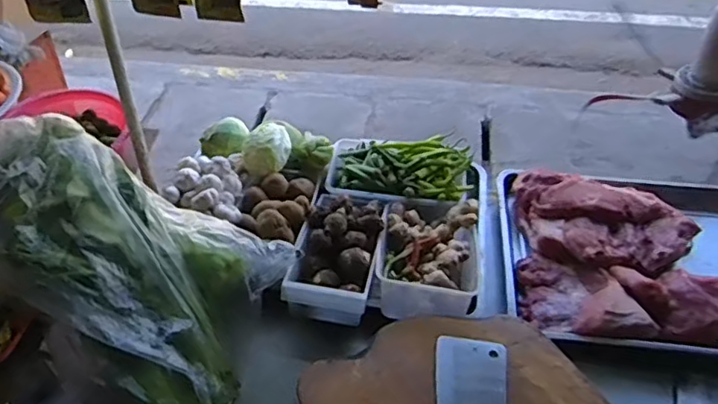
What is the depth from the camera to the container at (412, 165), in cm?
114.8
